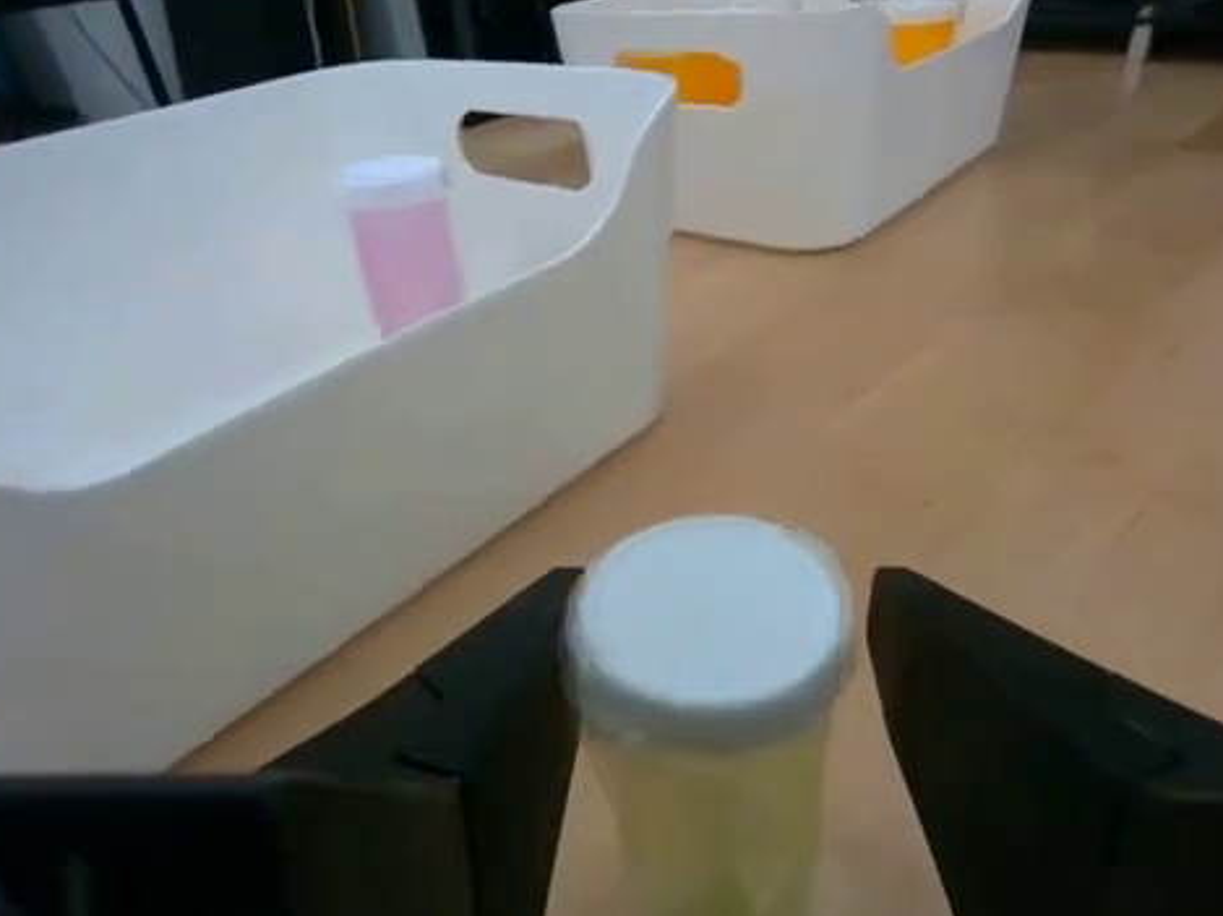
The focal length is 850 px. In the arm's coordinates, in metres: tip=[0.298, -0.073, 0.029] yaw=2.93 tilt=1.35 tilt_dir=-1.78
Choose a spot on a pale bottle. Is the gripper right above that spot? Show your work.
Pale bottle: at (707, 674)
Spot straight below the gripper: (707, 797)
Gap right in the image ≈ -0.003 m
Gap up in the image ≈ -0.028 m, ignoring height (the point only appears above the landing spot because of the viewpoint)
Image right, in the arm's axes = (cos(yaw), sin(yaw)) = (cos(2.93), sin(2.93)) = (-0.978, 0.210)
Image up, in the arm's axes = (-sin(yaw), cos(yaw)) = (-0.210, -0.978)
Move = gap right × image right + gap up × image up = -0.003 × (-0.978, 0.210) + (-0.028) × (-0.210, -0.978) = (0.009, 0.027) m
Goal = tip + move = (0.298, -0.073) + (0.009, 0.027) = (0.307, -0.046) m
Length of the move = √(0.009² + 0.027²) = 0.028 m
Lined up (within 0.02 m)? 0.028 ≥ 0.02, so no
